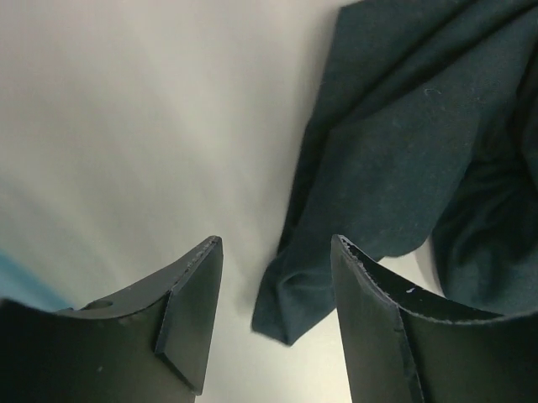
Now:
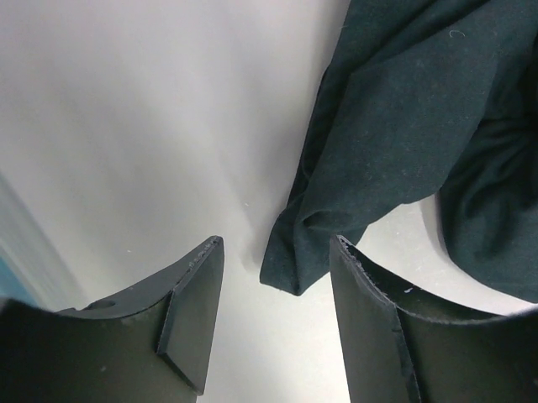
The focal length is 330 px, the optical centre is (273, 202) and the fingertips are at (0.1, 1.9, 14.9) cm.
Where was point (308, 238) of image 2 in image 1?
[293, 295]
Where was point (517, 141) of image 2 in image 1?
[508, 185]
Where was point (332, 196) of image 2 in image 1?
[313, 258]
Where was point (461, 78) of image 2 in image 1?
[440, 134]
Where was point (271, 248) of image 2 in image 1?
[262, 297]
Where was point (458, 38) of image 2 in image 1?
[434, 96]
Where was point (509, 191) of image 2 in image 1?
[499, 240]
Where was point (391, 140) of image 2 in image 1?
[368, 203]
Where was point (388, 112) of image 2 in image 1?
[365, 173]
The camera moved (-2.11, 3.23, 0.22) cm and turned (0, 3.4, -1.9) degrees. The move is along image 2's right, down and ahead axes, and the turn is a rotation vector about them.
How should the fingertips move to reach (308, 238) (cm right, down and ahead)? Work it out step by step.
Match in image 1: (293, 295)
Lens distortion: small
With the camera's turn undone = (293, 295) rotated by (0, -3.4, 1.9) degrees = (270, 295)
Disparity in y = 295 - 238 = 57 px
Pixels from centre = 295 - 202 = 93 px
Depth = (focal length × move down - pixels from centre × move ahead) / disparity = (330 × 3.23 - 93 × 0.22) / 57 = (1065.9 - 20.46) / 57 = 1045.44 / 57 = 18.3 cm
Right of the camera = (x - centre x) × depth / focal length = (308 - 273) × 18.3 / 330 = 1.9 cm
Down from the camera = (y - centre y) × depth / focal length = (238 - 202) × 18.3 / 330 = 2.0 cm
From the fingertips = (right, down, depth) - fingertips = (1.9, 2.0, 18.3) - (0.1, 1.9, 14.9) = (1.8, 0.1, 3.4) cm
Would the fingertips close on that exact spot? no
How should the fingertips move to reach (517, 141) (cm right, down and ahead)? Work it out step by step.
Match in image 1: (508, 185)
Lens distortion: small
With the camera's turn undone = (508, 185) rotated by (0, -3.4, 1.9) degrees = (480, 193)
Disparity in y = 193 - 141 = 52 px
Pixels from centre = 193 - 202 = -9 px
Depth = (focal length × move down - pixels from centre × move ahead) / disparity = (330 × 3.23 - (-9) × 0.22) / 52 = (1065.9 - (-1.98)) / 52 = 1067.88 / 52 = 20.5 cm
Right of the camera ≈ 15.4 cm
Down from the camera ≈ -3.9 cm
From the fingertips = (right, down, depth) - fingertips = (15.4, -3.9, 20.5) - (0.1, 1.9, 14.9) = (15.3, -5.8, 5.6) cm
Would the fingertips close on that exact spot? no
